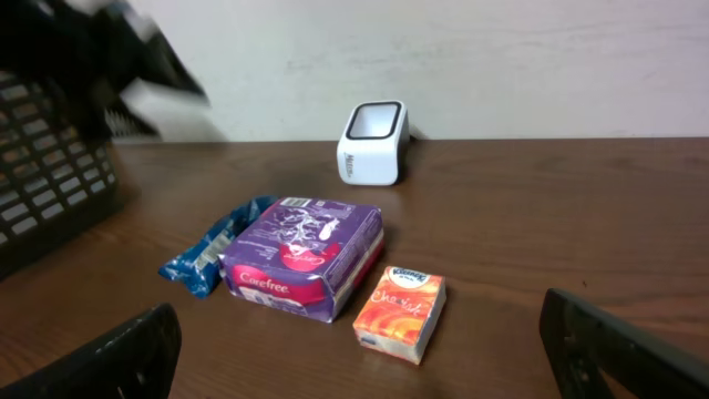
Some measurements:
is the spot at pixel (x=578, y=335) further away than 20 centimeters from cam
no
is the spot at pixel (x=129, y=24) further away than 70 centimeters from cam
no
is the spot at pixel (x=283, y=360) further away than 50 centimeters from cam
no
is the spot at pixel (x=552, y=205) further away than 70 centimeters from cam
no
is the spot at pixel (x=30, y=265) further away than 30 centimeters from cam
yes
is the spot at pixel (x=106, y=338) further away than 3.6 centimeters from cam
yes
